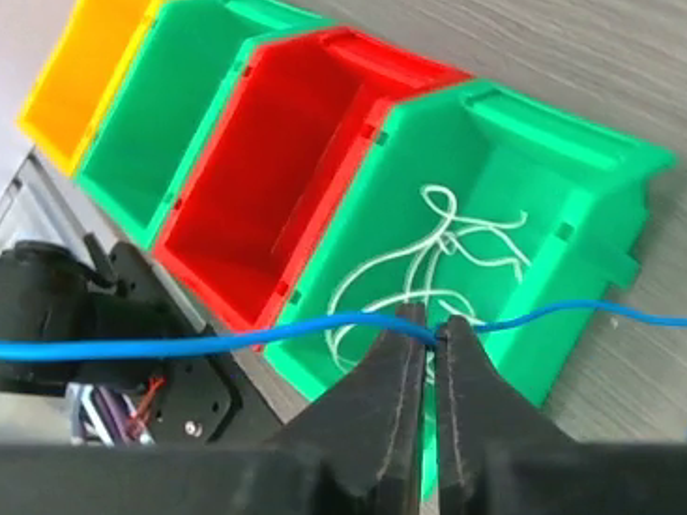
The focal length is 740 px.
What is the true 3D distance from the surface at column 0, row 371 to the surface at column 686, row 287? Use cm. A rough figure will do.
The actual distance between the surface at column 0, row 371 and the surface at column 686, row 287 is close to 36 centimeters.
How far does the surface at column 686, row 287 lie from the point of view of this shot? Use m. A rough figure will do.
The z-distance from the camera to the surface at column 686, row 287 is 0.32 meters.
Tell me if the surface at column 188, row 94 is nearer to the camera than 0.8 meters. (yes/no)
Yes
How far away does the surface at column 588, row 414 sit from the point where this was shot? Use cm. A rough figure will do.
From the viewpoint of this photo, the surface at column 588, row 414 is 33 centimeters away.
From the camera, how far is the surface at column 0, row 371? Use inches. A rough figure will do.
From where the picture was taken, the surface at column 0, row 371 is about 17 inches away.
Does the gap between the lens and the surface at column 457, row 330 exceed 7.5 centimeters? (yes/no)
Yes
